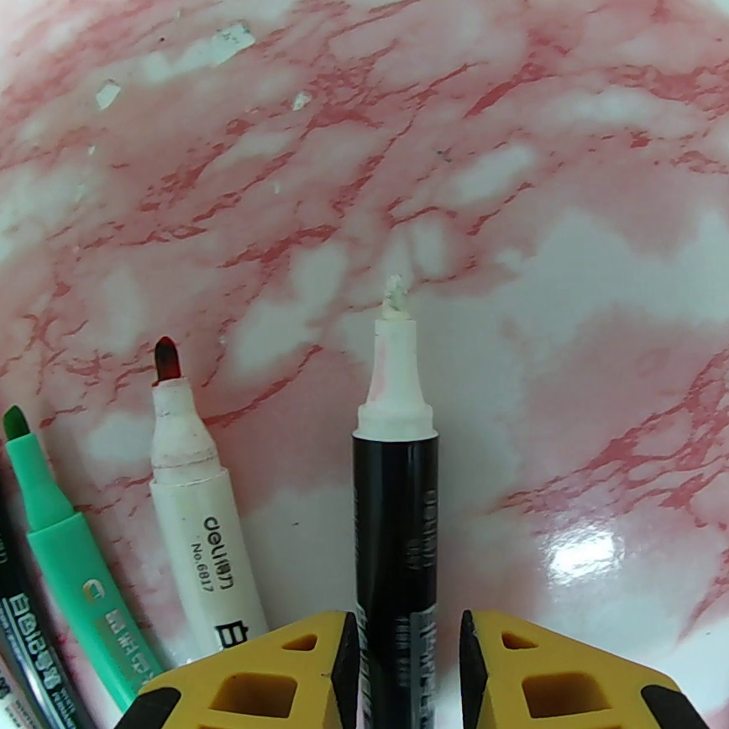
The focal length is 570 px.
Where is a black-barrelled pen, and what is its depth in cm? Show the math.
Location: (395, 525)
Edges: (354, 527), (437, 527)
Apparent size = 437 − 354 = 83 px
Actual size ≈ 1.3 cm
Distance = focal length × actual size ÷ apparent size = 570 × 1.3 ÷ 83 = 8.9 cm
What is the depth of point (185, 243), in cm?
10.3
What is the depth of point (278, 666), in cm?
6.9
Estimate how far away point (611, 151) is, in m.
0.10
